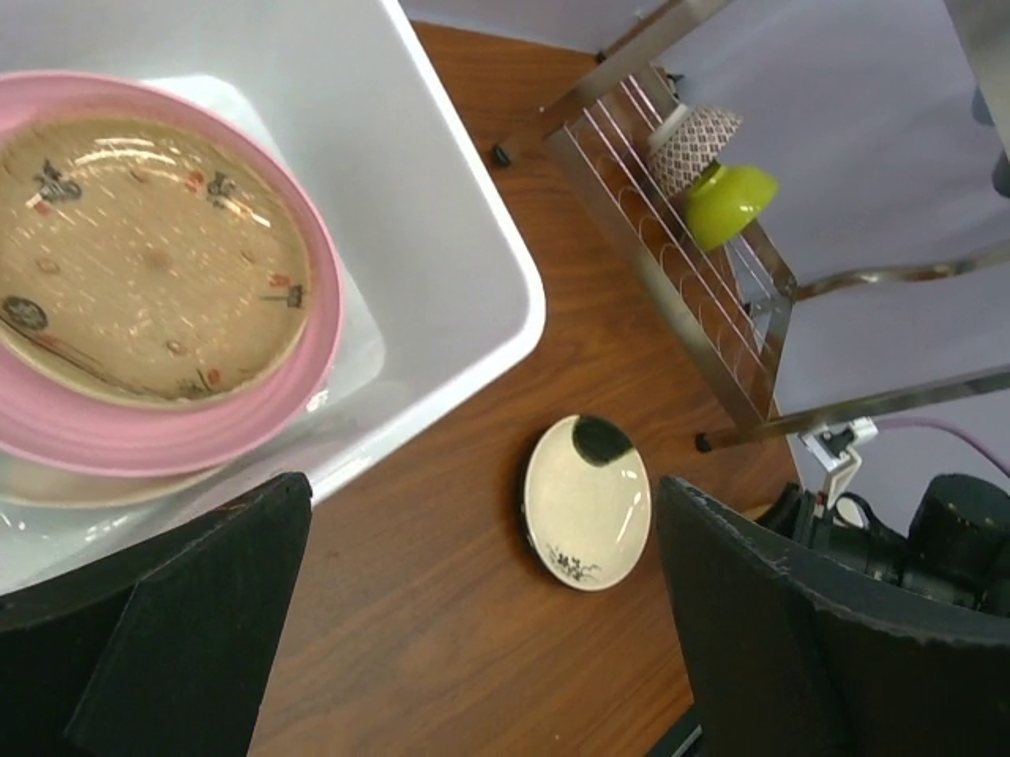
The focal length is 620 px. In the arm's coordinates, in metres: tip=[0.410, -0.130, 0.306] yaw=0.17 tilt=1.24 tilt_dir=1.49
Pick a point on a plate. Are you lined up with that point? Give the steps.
Plate: pixel (587, 500)
Where the gripper would land if lowered straight down: (212, 542)
Offset right in the image ≈ 0.305 m
Offset up in the image ≈ 0.048 m
Image right, in the arm's axes = (cos(yaw), sin(yaw)) = (cos(0.17), sin(0.17)) = (0.986, 0.169)
Image up, in the arm's axes = (-sin(yaw), cos(yaw)) = (-0.169, 0.986)
Move = offset right × image right + offset up × image up = 0.305 × (0.986, 0.169) + 0.048 × (-0.169, 0.986) = (0.293, 0.099) m
Target = tip + move = (0.410, -0.130) + (0.293, 0.099) = (0.703, -0.031) m
Distance to move = √(0.293² + 0.099²) = 0.309 m
Lined up (within 0.02 m)? 0.309 ≥ 0.02, so no
